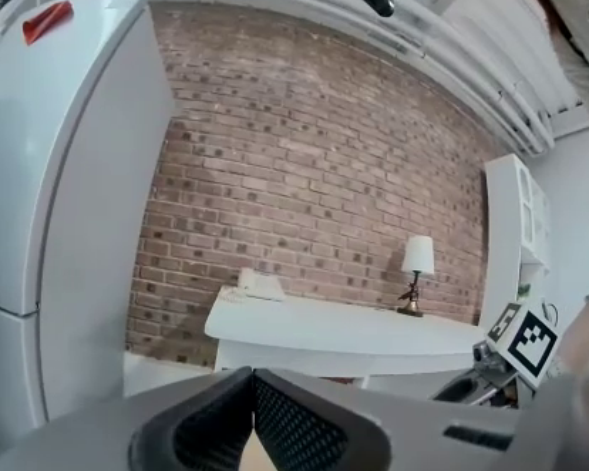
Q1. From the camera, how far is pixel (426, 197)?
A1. Roughly 1.239 meters.

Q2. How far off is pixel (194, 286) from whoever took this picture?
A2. Roughly 0.796 meters.

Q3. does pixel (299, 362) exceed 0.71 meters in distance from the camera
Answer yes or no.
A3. No.

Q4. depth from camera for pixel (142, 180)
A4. Roughly 0.649 meters.

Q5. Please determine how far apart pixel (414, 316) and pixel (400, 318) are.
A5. Roughly 0.173 meters.

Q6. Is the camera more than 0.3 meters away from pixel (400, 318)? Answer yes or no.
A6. Yes.

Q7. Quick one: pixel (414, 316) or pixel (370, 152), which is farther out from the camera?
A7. Pixel (370, 152).

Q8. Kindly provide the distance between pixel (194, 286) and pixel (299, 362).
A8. Roughly 0.609 meters.

